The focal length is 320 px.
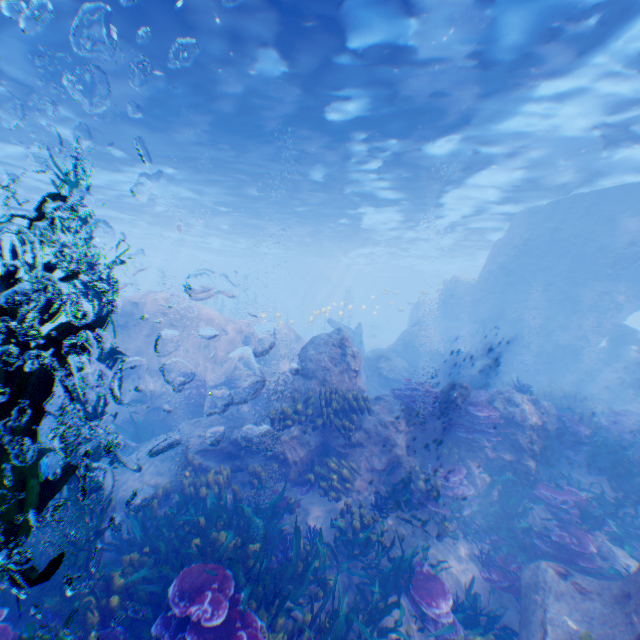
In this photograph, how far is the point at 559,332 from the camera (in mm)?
19016

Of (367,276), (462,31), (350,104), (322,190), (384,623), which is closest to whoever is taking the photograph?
(384,623)

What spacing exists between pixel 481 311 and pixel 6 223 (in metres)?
26.3

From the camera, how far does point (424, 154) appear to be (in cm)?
1472

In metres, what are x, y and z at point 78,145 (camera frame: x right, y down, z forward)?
(-12.01, -8.68, 15.91)

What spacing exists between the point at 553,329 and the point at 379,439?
1641 cm

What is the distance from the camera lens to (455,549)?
24.4 feet

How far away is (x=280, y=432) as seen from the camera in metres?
8.68

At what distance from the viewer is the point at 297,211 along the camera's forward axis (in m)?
25.3

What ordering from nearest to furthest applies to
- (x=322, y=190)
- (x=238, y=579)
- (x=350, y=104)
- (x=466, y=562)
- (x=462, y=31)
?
(x=238, y=579) < (x=466, y=562) < (x=462, y=31) < (x=350, y=104) < (x=322, y=190)

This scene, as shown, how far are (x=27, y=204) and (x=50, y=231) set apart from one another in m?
15.9

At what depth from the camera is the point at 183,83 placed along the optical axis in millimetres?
10766

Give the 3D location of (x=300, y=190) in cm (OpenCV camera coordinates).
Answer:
(-125, -828, 2047)

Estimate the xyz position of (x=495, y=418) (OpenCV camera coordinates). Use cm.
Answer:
(494, 277, 900)

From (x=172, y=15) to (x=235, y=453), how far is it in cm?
1180

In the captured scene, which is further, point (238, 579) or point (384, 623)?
point (384, 623)

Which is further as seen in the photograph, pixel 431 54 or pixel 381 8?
pixel 431 54

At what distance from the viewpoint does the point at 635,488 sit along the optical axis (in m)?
8.38

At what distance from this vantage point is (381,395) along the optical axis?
10.0 meters

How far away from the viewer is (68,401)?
13.9m

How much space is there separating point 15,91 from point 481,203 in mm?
23594

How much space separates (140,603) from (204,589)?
1539 millimetres
